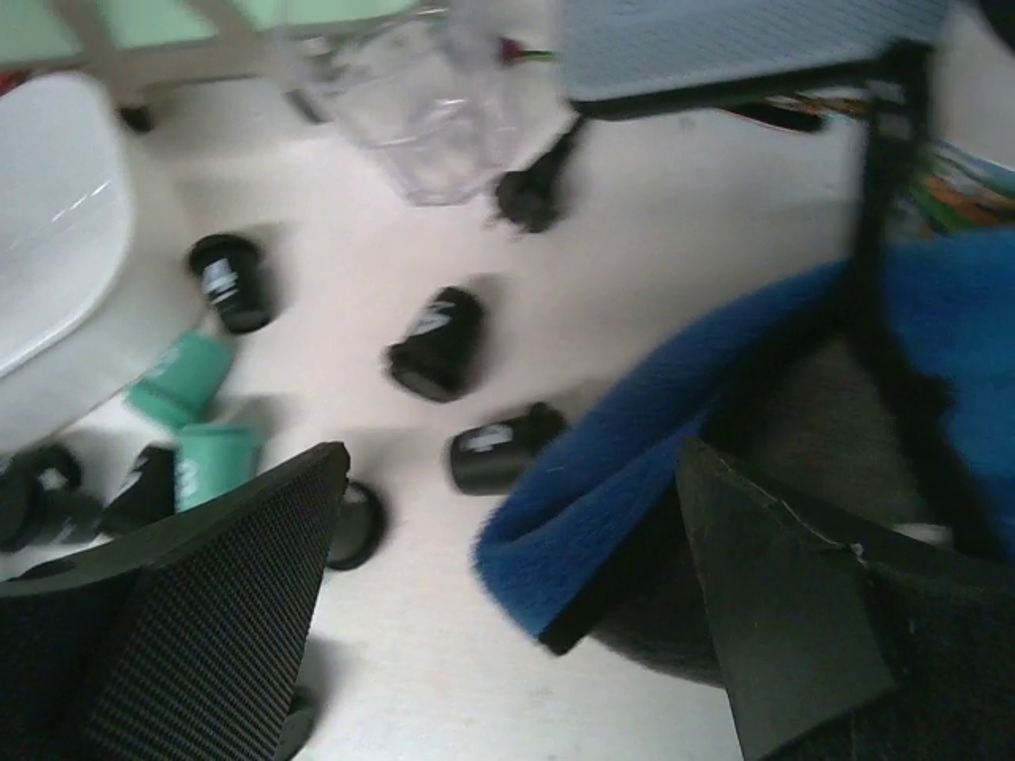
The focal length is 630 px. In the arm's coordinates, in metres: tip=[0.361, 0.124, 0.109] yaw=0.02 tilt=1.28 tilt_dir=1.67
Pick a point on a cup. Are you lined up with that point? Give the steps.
Cup: at (175, 395)
Spot straight below the gripper: (569, 527)
Gap right in the picture ≈ -0.170 m
Gap up in the picture ≈ 0.061 m
Picture right, in the arm's axes = (cos(yaw), sin(yaw)) = (cos(0.02), sin(0.02)) = (1.000, 0.020)
Picture up, in the arm's axes = (-sin(yaw), cos(yaw)) = (-0.020, 1.000)
Move = gap right * picture right + gap up * picture up = -0.170 * (1.000, 0.020) + 0.061 * (-0.020, 1.000) = (-0.171, 0.058) m
Goal = tip + move = (0.361, 0.124) + (-0.171, 0.058) = (0.190, 0.182) m
Distance to move = sqrt((-0.171)^2 + 0.058^2) = 0.181 m
Lined up (within 0.02 m)? 0.181 >= 0.02, so no
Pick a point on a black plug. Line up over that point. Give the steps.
Black plug: at (527, 194)
Spot straight below the gripper: (569, 527)
Gap right in the picture ≈ -0.007 m
Gap up in the picture ≈ 0.134 m
Picture right, in the arm's axes = (cos(yaw), sin(yaw)) = (cos(0.02), sin(0.02)) = (1.000, 0.020)
Picture up, in the arm's axes = (-sin(yaw), cos(yaw)) = (-0.020, 1.000)
Move = gap right * picture right + gap up * picture up = -0.007 * (1.000, 0.020) + 0.134 * (-0.020, 1.000) = (-0.010, 0.134) m
Goal = tip + move = (0.361, 0.124) + (-0.010, 0.134) = (0.351, 0.258) m
Distance to move = sqrt((-0.010)^2 + 0.134^2) = 0.134 m
Already lined up (within 0.02 m)? 0.134 >= 0.02, so no
